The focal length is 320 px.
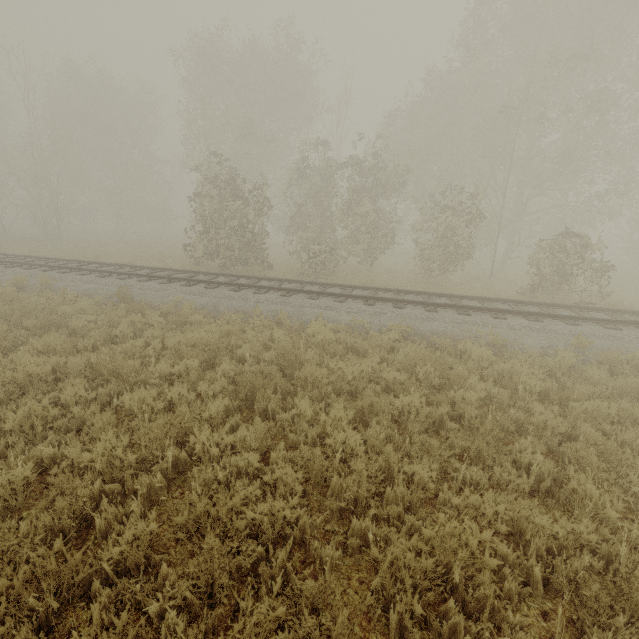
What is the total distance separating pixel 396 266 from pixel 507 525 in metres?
18.7

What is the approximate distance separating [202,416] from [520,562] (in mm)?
4647

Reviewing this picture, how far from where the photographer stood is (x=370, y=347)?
26.6 ft

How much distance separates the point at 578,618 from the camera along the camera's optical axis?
2.91 meters

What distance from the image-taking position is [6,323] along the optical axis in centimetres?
861

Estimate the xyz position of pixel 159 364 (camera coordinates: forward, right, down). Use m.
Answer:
(6.52, -3.27, 0.93)

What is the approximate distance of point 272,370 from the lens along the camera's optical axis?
6750mm

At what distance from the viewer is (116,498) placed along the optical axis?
3.96 m

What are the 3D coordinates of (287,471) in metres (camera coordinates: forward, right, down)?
(3.90, -0.40, 1.86)

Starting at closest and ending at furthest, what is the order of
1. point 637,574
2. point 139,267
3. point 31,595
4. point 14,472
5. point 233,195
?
1. point 31,595
2. point 637,574
3. point 14,472
4. point 139,267
5. point 233,195

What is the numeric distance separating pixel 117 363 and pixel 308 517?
4.57m

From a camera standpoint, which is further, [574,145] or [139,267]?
[574,145]

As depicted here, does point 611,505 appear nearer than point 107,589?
No

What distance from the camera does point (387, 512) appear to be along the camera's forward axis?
12.4 feet

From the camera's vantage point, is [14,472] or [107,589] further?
[14,472]

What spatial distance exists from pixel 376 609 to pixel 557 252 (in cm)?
1460

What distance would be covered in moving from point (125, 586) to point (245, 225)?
16233 millimetres

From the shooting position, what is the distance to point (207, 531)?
10.2 feet

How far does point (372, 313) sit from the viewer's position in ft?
33.2

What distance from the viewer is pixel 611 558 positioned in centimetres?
338

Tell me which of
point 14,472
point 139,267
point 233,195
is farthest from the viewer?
point 233,195

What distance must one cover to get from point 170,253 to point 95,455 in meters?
20.7

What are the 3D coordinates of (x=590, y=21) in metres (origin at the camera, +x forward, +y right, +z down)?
(16.28, 13.81, -15.19)
